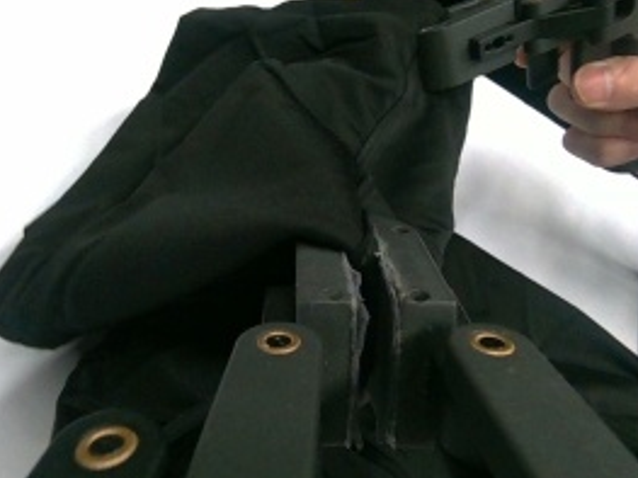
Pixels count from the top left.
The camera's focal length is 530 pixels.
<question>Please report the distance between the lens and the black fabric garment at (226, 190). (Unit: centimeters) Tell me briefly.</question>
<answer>Somewhere near 13.3 centimeters.</answer>
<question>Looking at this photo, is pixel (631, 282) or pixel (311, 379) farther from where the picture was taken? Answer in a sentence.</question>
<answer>I'd go with pixel (631, 282).</answer>
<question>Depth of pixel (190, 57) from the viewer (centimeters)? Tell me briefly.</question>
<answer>Approximately 20.4 centimeters.</answer>
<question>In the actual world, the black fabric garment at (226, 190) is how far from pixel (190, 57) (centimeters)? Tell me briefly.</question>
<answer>About 9.7 centimeters, straight-line.</answer>
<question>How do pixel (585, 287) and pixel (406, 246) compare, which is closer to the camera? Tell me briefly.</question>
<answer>pixel (406, 246)</answer>
